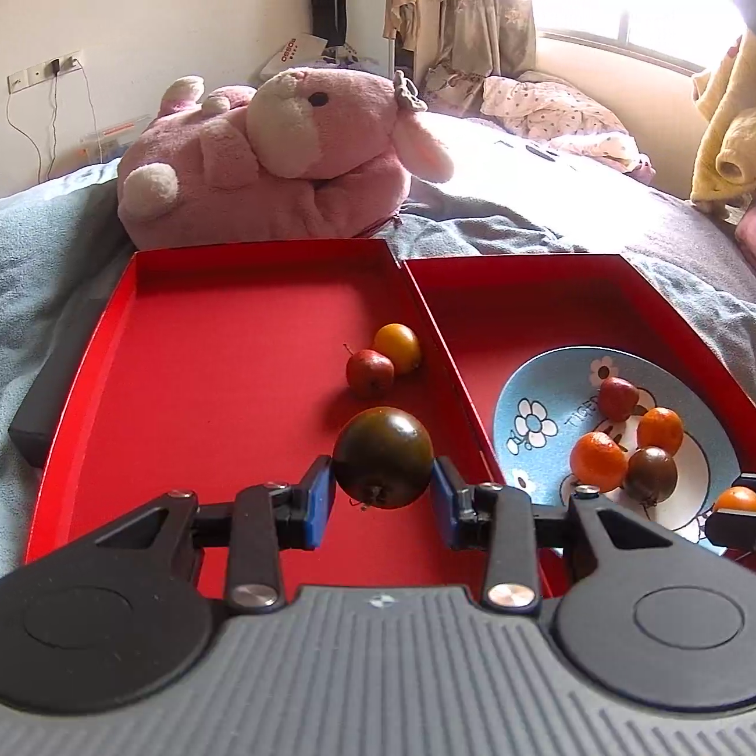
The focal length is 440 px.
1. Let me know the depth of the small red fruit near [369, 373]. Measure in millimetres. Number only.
276
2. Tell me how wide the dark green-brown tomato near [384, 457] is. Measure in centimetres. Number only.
3.3
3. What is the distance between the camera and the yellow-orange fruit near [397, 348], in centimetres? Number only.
29.3
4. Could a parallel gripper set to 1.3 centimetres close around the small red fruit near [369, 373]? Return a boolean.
False
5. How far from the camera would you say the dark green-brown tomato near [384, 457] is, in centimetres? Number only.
13.6
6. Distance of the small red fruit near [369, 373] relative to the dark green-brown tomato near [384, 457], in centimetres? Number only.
14.2
